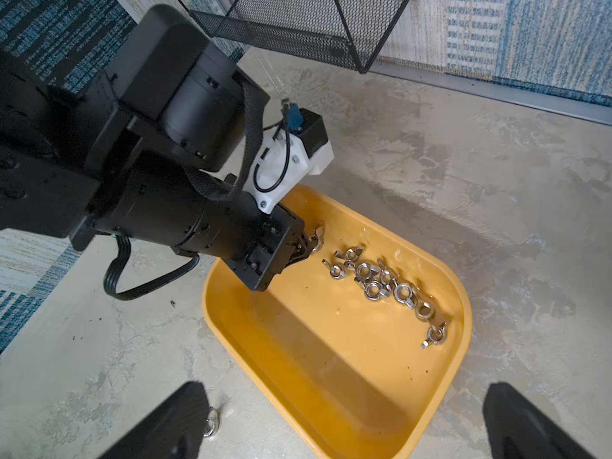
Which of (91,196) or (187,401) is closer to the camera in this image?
(187,401)

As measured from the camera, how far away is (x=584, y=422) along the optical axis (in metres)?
0.198

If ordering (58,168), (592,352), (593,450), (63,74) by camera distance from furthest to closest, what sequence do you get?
(63,74) > (592,352) > (593,450) > (58,168)

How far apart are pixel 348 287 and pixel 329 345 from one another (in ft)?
0.198

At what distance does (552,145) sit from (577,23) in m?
0.110

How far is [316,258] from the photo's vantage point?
35.8 centimetres

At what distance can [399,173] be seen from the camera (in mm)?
358

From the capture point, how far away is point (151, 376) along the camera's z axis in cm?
39.8

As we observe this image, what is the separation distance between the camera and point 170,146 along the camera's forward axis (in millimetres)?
168

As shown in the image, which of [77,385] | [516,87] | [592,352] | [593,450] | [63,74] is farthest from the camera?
[63,74]

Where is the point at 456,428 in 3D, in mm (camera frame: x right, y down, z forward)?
(128, 157, 234)

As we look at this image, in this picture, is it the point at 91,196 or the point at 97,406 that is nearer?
the point at 91,196

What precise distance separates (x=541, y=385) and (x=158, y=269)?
0.485 meters

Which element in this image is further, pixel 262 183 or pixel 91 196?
pixel 262 183

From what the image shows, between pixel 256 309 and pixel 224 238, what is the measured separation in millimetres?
156

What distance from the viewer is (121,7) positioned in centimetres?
52.9

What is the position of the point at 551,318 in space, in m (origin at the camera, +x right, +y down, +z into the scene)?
(0.214, 0.073, 0.232)

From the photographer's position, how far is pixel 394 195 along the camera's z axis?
34.9 centimetres

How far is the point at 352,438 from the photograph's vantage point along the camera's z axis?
0.254 m

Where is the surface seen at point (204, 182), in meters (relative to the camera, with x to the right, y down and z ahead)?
(-0.063, -0.028, 0.202)

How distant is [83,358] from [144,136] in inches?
17.24

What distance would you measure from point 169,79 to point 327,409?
0.890ft

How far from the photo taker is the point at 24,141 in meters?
0.138
